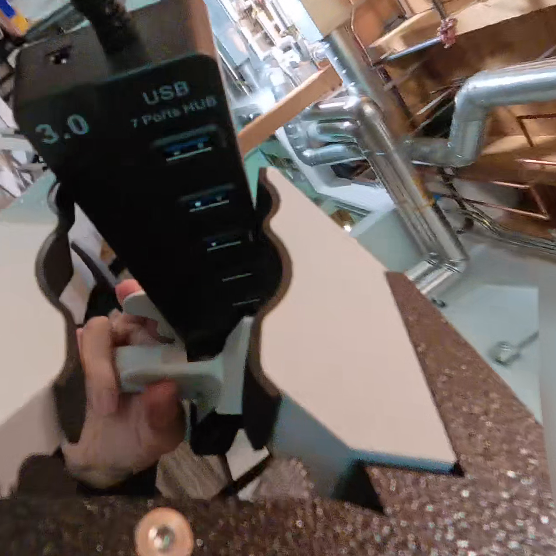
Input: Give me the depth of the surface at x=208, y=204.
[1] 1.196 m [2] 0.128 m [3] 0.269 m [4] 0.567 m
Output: [2] 0.128 m
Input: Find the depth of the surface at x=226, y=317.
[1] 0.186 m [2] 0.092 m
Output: [1] 0.186 m
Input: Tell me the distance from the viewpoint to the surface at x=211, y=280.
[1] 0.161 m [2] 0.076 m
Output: [1] 0.161 m
